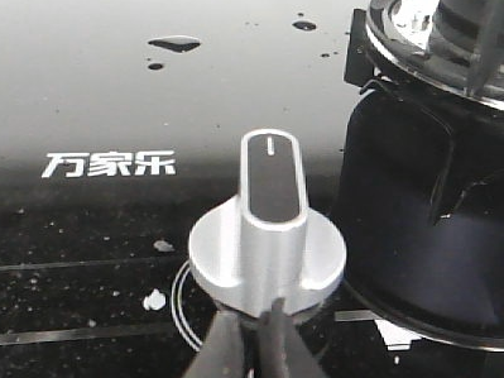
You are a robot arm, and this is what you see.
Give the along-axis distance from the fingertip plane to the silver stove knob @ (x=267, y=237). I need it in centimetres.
2.9 centimetres
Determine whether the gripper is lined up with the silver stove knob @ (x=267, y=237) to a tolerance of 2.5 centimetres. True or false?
True
